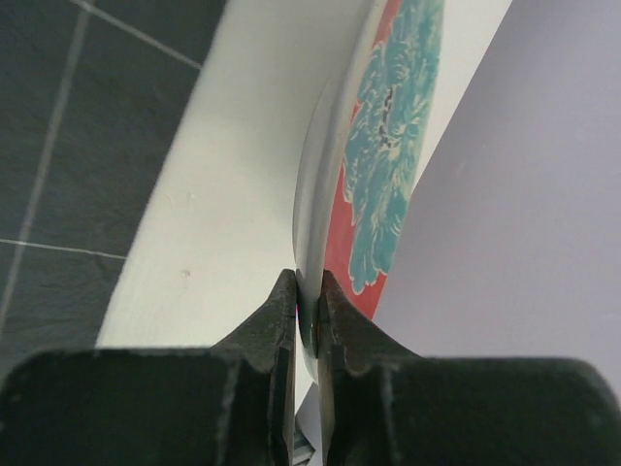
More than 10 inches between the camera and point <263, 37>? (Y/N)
N.
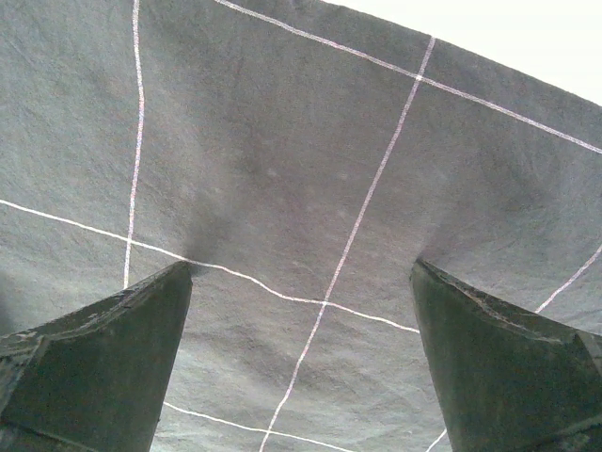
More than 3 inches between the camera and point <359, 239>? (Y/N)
Y.
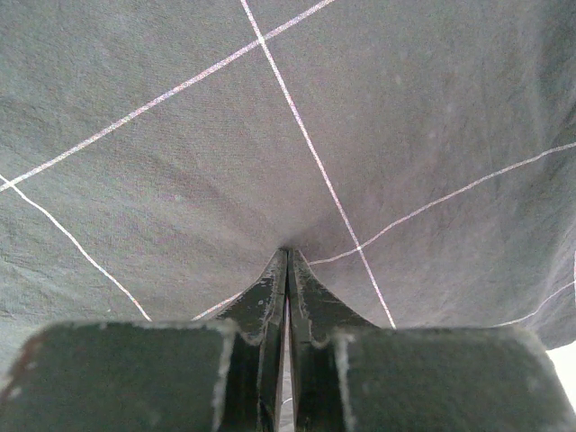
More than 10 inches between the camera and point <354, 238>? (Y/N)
N.
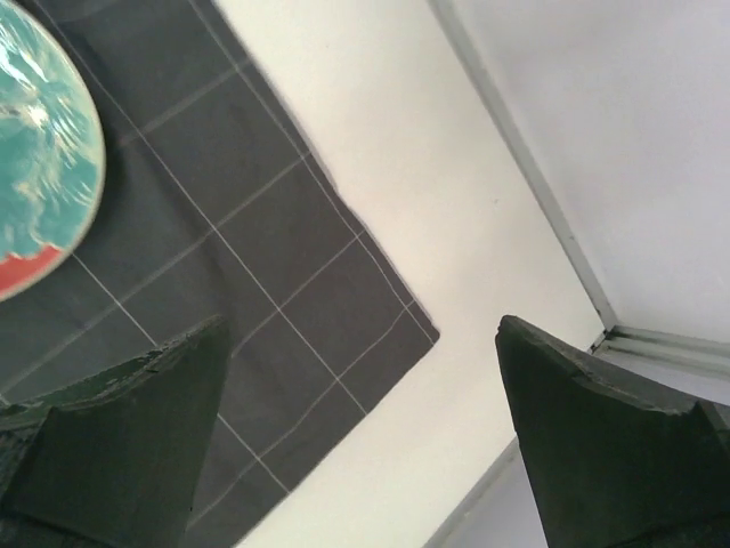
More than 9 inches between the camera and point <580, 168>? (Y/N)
Y.
